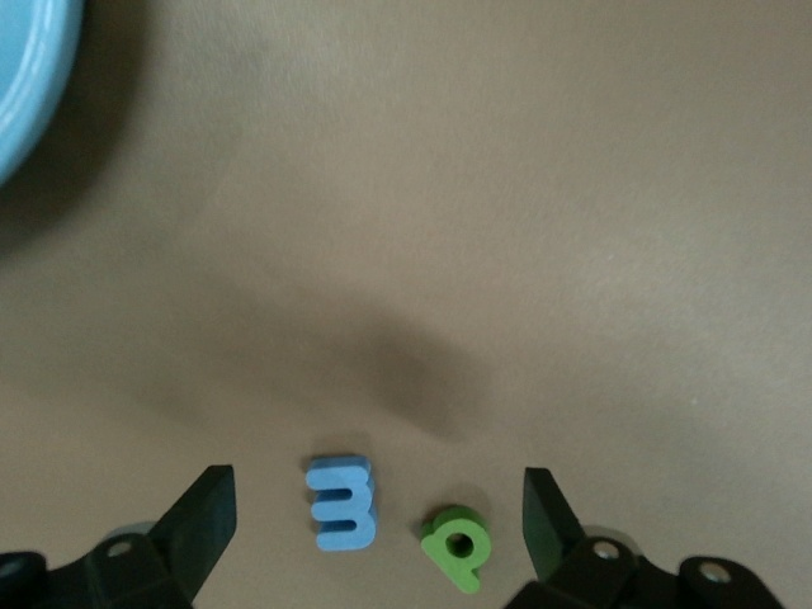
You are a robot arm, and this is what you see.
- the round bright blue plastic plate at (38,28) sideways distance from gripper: left 9.0 cm
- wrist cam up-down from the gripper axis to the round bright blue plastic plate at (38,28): up 14.1 cm
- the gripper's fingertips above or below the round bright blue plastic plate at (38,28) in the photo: below
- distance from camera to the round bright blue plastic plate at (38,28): 13.3 cm
